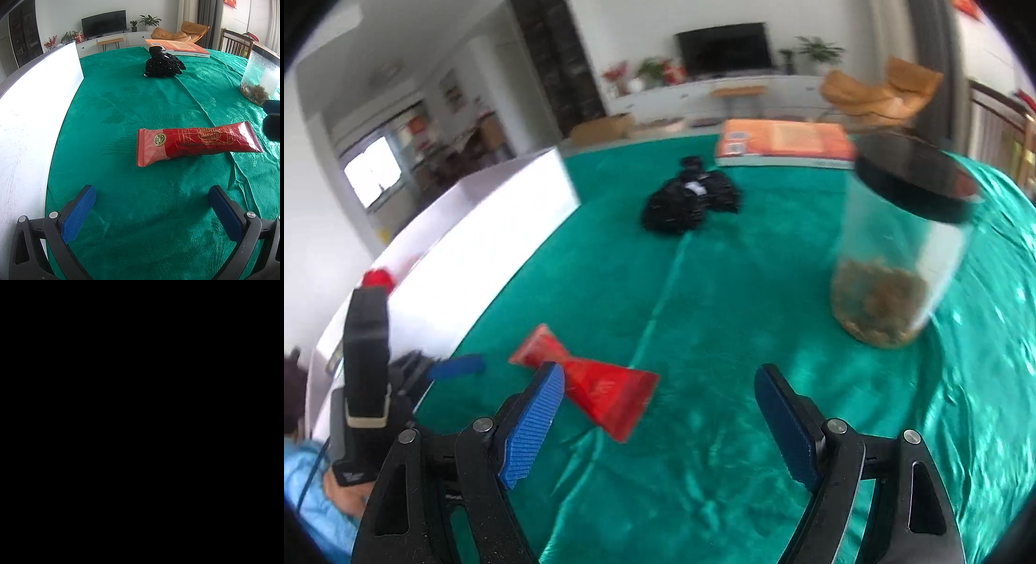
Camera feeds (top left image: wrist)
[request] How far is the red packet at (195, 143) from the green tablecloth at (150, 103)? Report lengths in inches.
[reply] Around 4.1 in.
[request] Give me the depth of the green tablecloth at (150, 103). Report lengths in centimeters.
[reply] Around 19.1 cm.
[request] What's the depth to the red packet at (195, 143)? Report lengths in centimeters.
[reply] Around 10.9 cm.
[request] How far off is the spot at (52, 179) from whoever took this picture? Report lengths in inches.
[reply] Around 4.9 in.
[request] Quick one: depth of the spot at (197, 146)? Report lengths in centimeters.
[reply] Around 10.9 cm.
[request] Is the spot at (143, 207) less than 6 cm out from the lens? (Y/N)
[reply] N.
